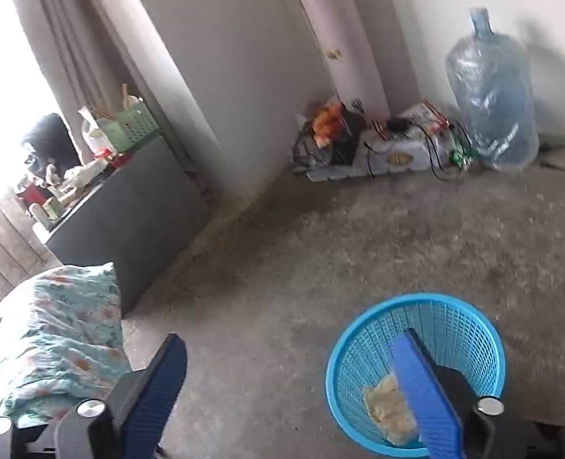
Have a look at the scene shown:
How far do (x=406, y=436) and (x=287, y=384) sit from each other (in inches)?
12.64

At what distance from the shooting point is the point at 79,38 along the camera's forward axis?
1.064m

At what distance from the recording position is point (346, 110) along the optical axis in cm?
112.3

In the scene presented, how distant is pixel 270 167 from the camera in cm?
141.8

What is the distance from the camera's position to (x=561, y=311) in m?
0.547

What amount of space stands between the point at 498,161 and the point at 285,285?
75.6 cm

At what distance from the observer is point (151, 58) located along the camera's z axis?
43.25 inches

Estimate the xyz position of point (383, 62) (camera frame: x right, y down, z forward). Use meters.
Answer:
(0.389, -0.652, 1.213)

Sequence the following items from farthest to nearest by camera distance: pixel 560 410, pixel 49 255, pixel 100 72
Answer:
pixel 49 255
pixel 100 72
pixel 560 410

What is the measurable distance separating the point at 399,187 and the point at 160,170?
0.824 metres

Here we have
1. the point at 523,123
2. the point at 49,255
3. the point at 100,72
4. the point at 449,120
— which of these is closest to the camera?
the point at 523,123

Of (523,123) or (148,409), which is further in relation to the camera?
(523,123)

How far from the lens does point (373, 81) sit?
1155mm

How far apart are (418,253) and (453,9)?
32.65 inches

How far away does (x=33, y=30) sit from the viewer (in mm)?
926

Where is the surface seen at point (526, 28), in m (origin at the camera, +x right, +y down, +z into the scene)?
(0.758, -0.650, 0.763)

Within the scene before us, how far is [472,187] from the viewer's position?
0.933m

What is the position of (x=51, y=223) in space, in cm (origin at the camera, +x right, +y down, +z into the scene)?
(-78.4, -3.3, 100.2)

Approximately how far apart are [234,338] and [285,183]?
68.6cm

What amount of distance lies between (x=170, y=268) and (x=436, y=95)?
1.197m

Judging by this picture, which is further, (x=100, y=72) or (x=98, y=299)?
(x=100, y=72)

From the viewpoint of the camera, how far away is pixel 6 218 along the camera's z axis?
1.789m

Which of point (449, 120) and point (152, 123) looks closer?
point (449, 120)
